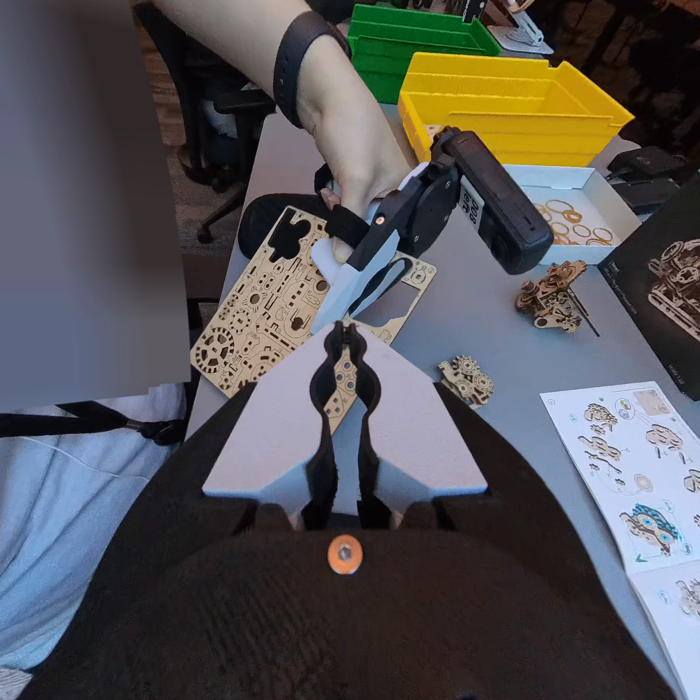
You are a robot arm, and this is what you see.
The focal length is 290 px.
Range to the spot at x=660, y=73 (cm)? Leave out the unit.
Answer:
172.7
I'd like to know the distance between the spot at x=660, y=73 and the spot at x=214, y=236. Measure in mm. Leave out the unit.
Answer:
2725
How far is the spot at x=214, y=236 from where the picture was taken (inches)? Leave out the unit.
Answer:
55.9
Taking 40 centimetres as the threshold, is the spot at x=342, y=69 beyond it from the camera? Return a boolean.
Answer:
False
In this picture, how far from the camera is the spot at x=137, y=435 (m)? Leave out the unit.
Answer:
0.278
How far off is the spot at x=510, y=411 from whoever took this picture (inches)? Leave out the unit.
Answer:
11.6
